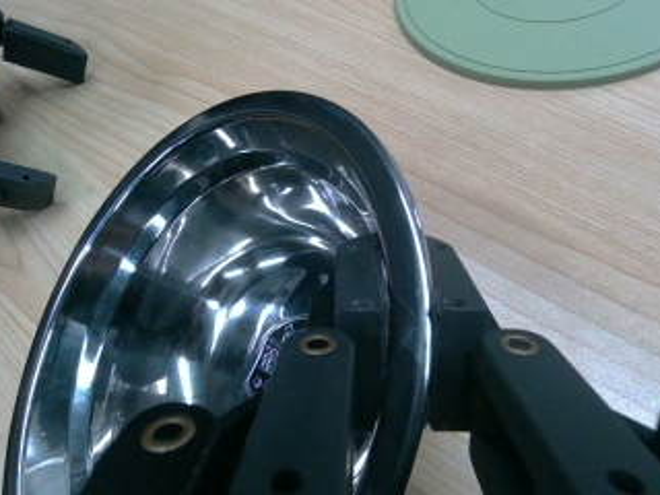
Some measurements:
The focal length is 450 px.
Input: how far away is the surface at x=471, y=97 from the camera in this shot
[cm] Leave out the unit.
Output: 20.0
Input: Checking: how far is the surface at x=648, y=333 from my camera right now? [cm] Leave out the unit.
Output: 13.4
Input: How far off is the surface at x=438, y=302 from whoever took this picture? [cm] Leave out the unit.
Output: 8.2
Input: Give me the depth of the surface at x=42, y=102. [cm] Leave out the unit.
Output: 28.2
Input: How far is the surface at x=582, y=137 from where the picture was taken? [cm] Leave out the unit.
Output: 17.5
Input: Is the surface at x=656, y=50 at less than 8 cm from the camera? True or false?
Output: False.
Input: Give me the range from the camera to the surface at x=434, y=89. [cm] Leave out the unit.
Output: 20.8
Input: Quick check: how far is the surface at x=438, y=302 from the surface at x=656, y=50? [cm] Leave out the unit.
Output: 18.2
